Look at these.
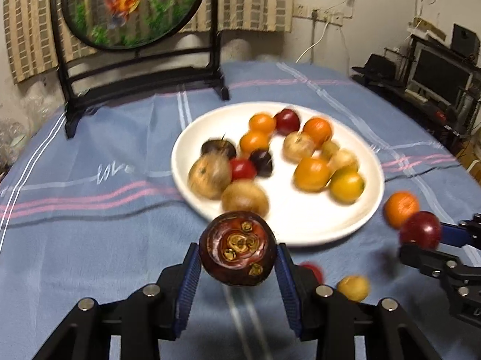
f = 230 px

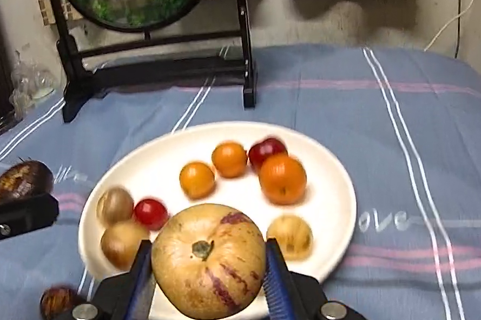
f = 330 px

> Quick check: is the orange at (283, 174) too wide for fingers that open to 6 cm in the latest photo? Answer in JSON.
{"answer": false}
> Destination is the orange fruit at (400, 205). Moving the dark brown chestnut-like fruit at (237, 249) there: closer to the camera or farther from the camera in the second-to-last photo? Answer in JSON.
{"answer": "farther"}
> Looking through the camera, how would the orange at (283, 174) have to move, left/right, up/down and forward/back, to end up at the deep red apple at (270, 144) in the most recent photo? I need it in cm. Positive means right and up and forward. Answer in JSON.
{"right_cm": -0.4, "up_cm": 2.9, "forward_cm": 3.8}
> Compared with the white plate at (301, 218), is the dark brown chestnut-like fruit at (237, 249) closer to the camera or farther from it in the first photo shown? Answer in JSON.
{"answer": "closer"}
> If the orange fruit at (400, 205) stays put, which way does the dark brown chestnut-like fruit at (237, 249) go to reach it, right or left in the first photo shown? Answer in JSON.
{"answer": "right"}
